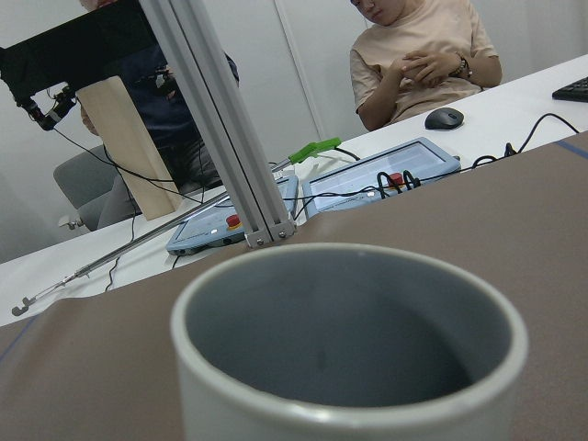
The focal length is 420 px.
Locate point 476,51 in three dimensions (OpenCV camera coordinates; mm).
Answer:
(640, -591, 1499)

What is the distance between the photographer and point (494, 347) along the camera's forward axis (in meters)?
0.11

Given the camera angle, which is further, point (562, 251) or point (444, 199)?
point (444, 199)

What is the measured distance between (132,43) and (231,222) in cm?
54.5

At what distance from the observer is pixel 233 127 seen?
1.684 feet

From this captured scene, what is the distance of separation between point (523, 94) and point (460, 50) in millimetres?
467

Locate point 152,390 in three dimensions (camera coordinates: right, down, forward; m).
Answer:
(-0.135, 0.163, 0.403)

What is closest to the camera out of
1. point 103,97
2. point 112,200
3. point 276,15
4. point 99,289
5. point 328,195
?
point 328,195

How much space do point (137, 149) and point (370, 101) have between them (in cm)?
83.7

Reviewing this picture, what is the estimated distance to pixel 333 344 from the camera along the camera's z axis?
0.15m

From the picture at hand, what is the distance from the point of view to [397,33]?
150.3cm

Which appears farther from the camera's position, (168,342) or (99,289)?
(99,289)

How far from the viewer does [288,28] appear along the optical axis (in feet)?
7.34

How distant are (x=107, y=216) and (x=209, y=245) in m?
0.69

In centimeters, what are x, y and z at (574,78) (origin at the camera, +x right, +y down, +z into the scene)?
(69.3, -34.9, 104.8)

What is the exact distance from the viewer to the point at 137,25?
3.382 ft

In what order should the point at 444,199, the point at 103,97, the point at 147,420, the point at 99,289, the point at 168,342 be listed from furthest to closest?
the point at 103,97, the point at 99,289, the point at 444,199, the point at 168,342, the point at 147,420

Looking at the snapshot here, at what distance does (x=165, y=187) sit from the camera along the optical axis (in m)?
1.22

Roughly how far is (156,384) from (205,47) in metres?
0.36

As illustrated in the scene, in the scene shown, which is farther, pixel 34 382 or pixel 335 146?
pixel 335 146

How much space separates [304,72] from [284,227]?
76.32 inches

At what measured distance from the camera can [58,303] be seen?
0.66 meters

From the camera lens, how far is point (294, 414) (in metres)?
0.08
